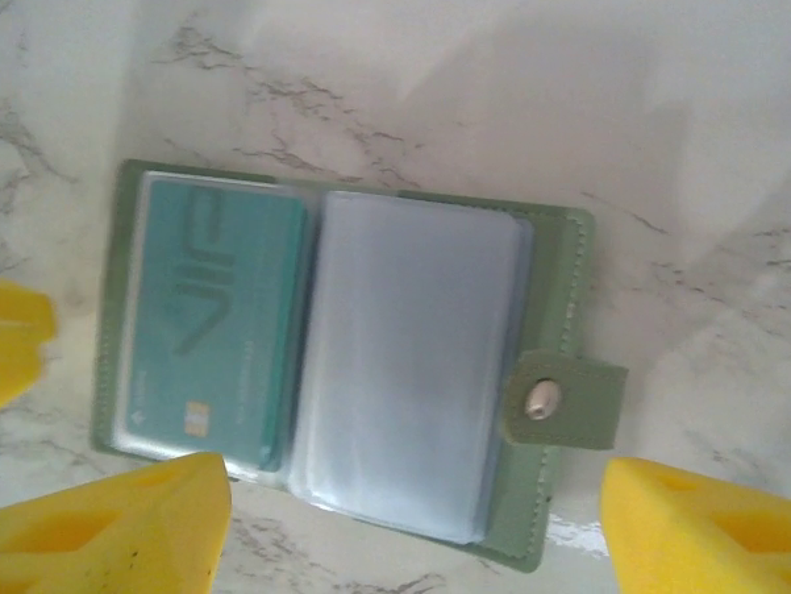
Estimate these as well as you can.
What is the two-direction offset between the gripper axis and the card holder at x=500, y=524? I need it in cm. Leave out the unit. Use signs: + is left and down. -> -2.5, +5.5
